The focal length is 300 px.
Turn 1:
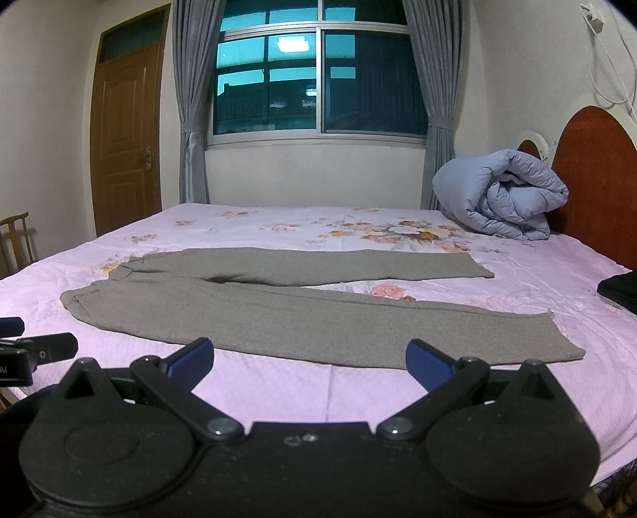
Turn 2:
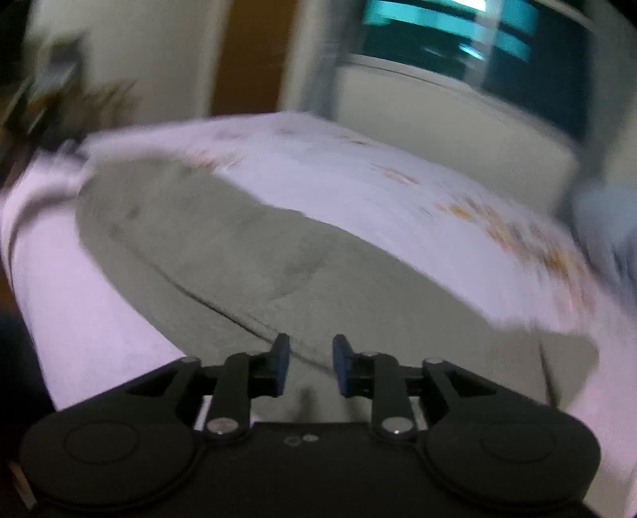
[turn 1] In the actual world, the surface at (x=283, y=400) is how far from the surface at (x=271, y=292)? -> My estimate is 26.0 cm.
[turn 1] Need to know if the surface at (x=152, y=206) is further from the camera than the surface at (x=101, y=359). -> yes
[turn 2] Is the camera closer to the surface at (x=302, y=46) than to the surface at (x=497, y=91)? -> no
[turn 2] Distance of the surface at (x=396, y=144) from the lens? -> The surface at (x=396, y=144) sits about 170.5 cm away.
